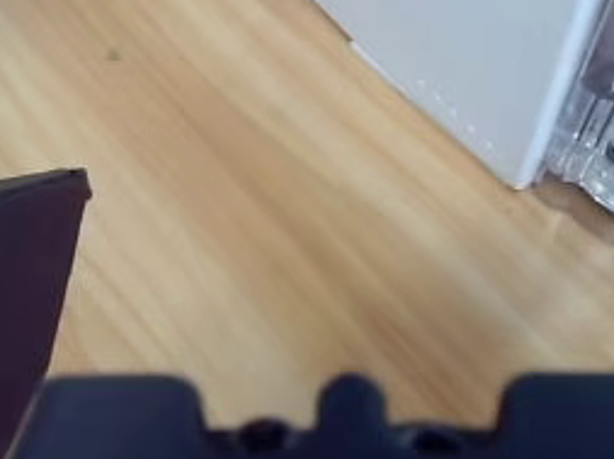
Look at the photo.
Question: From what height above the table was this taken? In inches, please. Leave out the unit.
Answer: 12.0

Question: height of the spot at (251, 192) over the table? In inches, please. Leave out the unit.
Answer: 0.0

